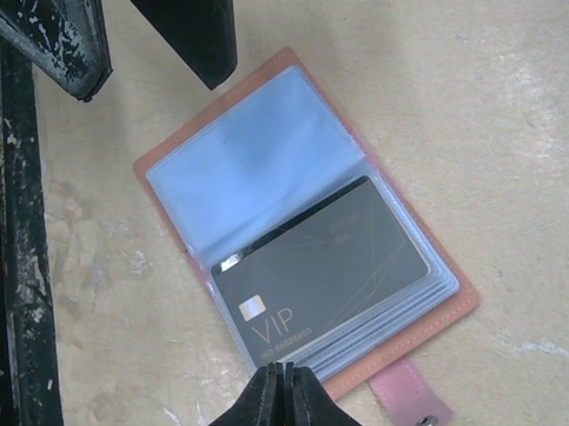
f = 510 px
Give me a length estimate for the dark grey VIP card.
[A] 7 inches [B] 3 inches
B
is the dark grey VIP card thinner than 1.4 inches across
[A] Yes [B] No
B
